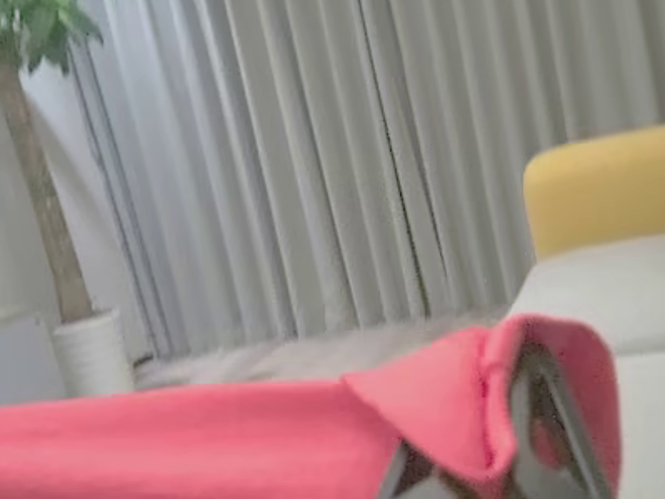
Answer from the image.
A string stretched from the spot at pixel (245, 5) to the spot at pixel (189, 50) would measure 0.33 m.
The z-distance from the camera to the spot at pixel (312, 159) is 3.69 m.
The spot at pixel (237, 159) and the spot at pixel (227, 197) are 0.18 m apart.
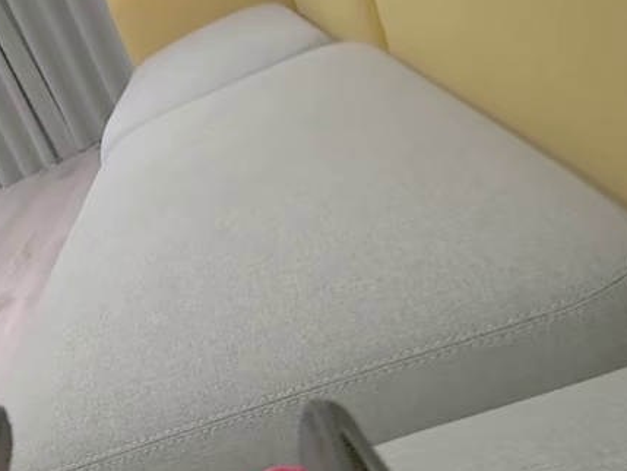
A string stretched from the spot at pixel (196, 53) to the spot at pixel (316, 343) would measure 1.67 m.
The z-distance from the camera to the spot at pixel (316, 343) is 0.51 m.
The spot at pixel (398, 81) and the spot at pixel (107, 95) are 2.69 m apart.
